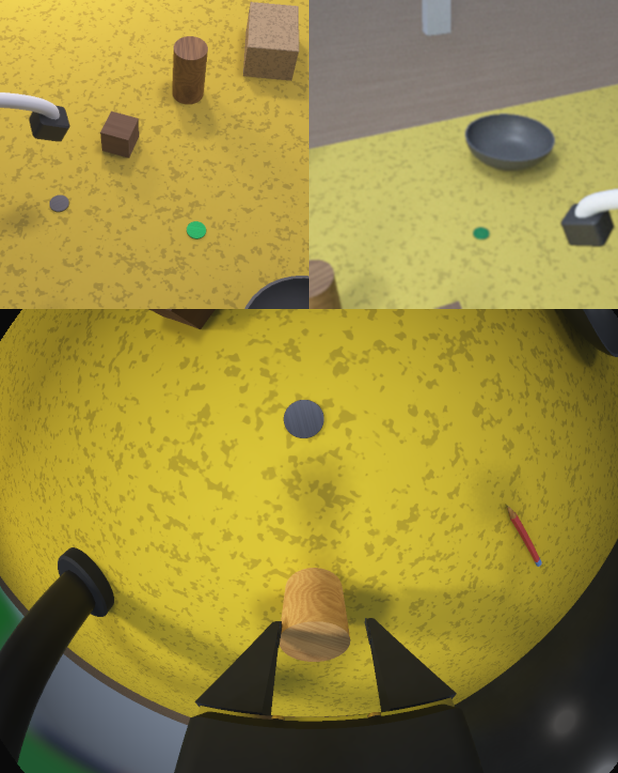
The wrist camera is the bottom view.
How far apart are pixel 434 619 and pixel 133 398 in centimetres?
31.9

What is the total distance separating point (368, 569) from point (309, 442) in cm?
10.1

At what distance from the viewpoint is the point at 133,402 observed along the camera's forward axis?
10.7 centimetres

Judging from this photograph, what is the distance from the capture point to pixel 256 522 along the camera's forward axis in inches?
6.00

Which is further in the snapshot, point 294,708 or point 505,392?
point 294,708

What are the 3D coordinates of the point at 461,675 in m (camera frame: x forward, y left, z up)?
(0.285, -0.253, -0.226)

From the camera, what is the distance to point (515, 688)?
27.0 cm

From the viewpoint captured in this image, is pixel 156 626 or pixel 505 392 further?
pixel 156 626

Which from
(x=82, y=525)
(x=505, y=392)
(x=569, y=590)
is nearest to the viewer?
(x=505, y=392)

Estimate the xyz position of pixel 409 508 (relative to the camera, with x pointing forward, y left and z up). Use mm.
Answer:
(146, -67, 22)

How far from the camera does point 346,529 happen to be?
154 millimetres

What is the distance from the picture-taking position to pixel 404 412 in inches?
4.52

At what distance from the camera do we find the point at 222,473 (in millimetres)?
135

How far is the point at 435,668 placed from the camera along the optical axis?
26.0cm

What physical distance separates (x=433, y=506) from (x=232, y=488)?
0.446ft

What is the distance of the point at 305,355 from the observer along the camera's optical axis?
0.100 meters

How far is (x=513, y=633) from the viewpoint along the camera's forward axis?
23.6 cm

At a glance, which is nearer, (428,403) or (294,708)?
(428,403)

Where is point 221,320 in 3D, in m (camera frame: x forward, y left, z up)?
(0.086, 0.053, 0.129)

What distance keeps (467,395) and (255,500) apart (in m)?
0.157

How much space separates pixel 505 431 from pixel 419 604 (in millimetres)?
164

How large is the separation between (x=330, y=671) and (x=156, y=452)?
27.9 centimetres

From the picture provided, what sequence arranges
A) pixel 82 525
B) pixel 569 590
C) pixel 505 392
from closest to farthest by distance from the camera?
pixel 505 392
pixel 82 525
pixel 569 590
